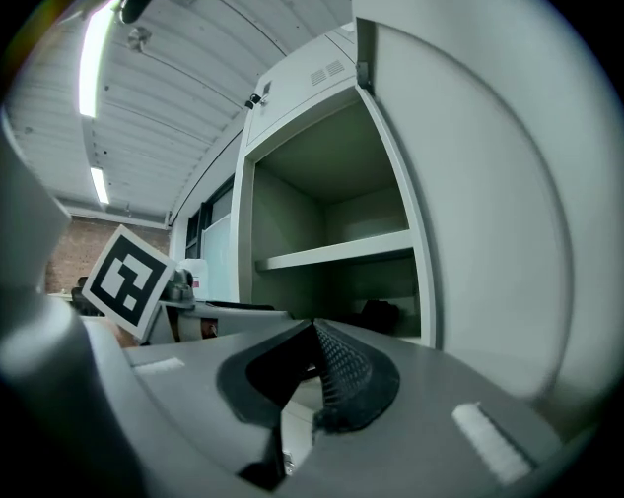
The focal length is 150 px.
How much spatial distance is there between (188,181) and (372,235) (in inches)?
122.27

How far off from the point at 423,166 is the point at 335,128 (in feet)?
0.68

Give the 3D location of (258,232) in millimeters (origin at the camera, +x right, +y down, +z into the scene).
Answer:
(-110, -33, 295)

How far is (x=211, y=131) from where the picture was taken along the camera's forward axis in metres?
1.32

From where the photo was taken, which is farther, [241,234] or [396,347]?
[241,234]

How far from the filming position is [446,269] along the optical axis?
0.280ft

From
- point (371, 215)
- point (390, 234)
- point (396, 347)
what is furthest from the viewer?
point (371, 215)

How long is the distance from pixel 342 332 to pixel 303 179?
1.310 ft

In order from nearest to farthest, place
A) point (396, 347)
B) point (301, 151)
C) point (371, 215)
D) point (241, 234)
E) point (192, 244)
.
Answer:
point (396, 347) → point (241, 234) → point (301, 151) → point (371, 215) → point (192, 244)

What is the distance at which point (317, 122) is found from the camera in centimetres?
20.3

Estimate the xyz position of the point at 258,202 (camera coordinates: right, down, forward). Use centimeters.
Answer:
(-11.6, -10.2, 30.5)

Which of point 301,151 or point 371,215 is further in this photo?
point 371,215

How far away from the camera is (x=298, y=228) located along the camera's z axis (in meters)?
0.42

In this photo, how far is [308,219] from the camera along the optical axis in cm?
47.4

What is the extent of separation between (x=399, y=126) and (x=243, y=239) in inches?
10.31

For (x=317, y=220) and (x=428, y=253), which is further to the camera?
(x=317, y=220)

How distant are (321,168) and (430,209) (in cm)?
31.7

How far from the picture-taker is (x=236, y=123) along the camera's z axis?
1253 mm

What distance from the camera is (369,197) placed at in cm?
50.5

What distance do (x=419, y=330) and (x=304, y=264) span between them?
13.17 inches

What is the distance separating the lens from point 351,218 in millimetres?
540

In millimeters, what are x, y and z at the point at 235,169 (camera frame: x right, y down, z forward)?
(-1057, -1086, 1766)

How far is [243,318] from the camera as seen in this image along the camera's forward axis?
5.33 inches
